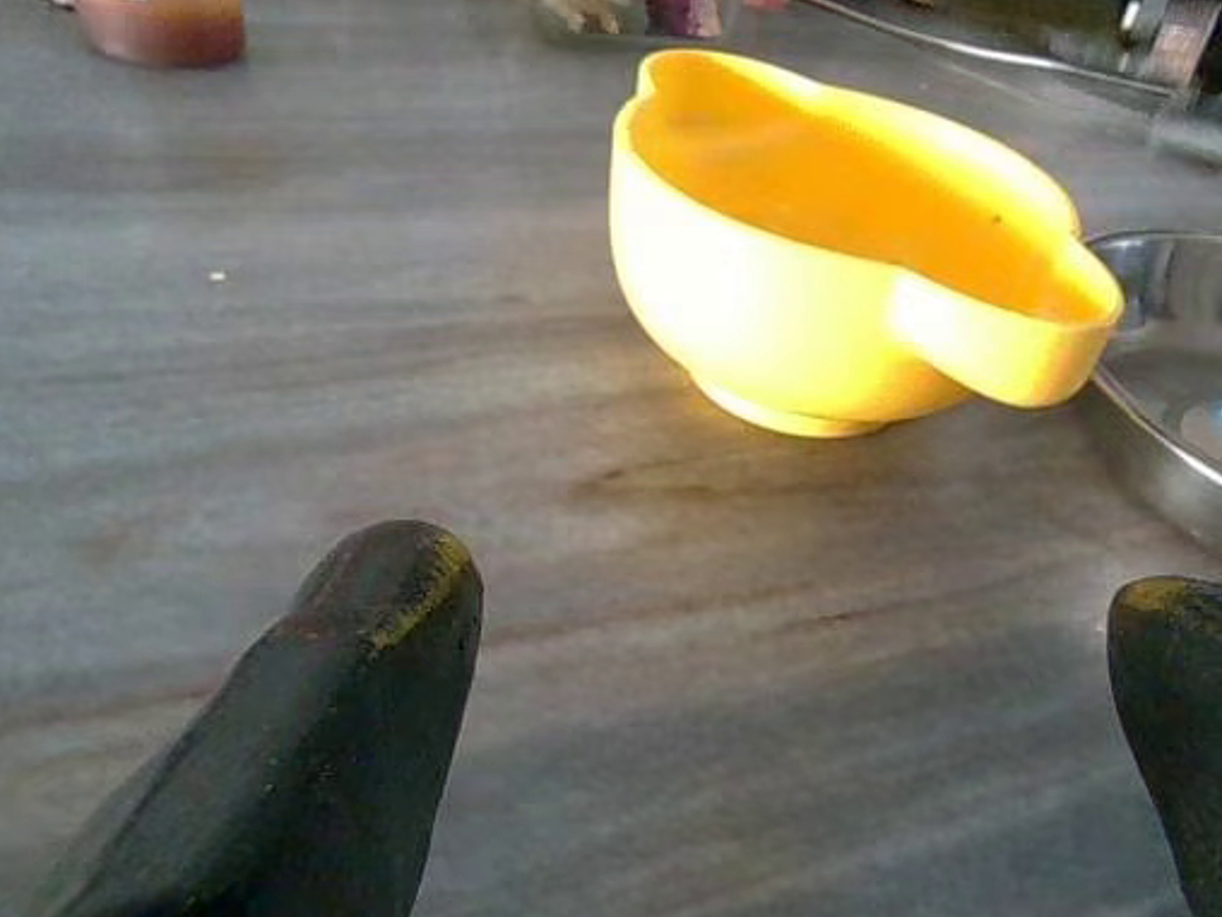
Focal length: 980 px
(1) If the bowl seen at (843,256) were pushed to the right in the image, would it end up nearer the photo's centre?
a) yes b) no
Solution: b
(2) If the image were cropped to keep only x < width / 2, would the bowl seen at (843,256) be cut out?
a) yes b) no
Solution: a
